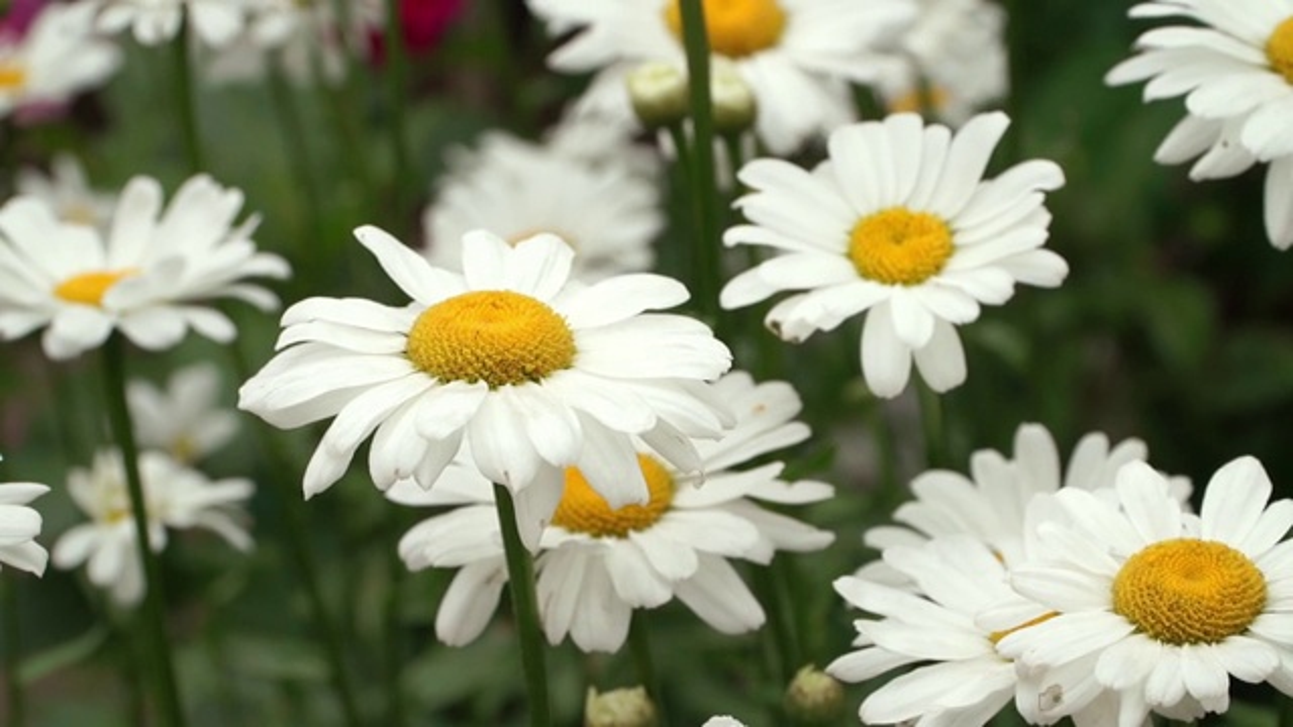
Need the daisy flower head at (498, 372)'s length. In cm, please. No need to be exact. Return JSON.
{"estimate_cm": 7}
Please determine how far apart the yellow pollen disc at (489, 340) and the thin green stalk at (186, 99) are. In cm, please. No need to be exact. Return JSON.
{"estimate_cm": 18}
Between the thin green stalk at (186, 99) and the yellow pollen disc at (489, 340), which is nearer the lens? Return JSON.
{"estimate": "yellow pollen disc"}
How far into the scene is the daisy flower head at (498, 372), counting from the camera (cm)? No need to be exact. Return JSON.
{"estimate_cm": 48}
